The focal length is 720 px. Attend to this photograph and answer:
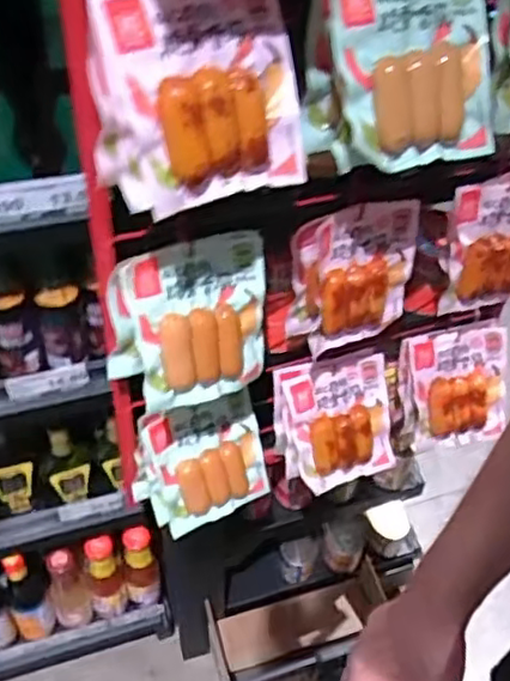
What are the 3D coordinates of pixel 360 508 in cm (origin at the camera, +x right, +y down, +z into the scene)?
(17.6, 27.8, 117.7)

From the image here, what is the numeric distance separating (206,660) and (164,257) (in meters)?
1.008

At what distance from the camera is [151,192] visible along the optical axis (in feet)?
1.677

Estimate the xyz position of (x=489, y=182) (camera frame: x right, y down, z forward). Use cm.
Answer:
(23.3, -15.7, 71.9)

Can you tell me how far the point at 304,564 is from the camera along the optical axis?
124.5 cm

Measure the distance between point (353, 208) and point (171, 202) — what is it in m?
0.225

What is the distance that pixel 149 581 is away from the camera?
1.205 m

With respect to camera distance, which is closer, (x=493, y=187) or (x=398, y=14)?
(x=398, y=14)

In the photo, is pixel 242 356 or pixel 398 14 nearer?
pixel 398 14

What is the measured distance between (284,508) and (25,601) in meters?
0.439

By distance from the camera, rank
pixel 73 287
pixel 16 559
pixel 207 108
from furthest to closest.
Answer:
pixel 16 559 > pixel 73 287 > pixel 207 108

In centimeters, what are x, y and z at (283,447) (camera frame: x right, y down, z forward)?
(3.5, 13.3, 89.2)

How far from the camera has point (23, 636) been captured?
3.852 feet

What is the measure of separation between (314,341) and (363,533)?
2.271ft

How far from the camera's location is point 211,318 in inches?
25.44

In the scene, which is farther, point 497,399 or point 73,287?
point 497,399

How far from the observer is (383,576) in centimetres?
137.8

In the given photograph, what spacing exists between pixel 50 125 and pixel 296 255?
0.252 meters

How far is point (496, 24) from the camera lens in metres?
0.592

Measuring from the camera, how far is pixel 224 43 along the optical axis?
49.1cm

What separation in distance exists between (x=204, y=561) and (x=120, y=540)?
14.9cm

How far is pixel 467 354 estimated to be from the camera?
893mm

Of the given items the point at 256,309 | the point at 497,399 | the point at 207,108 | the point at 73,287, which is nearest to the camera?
the point at 207,108
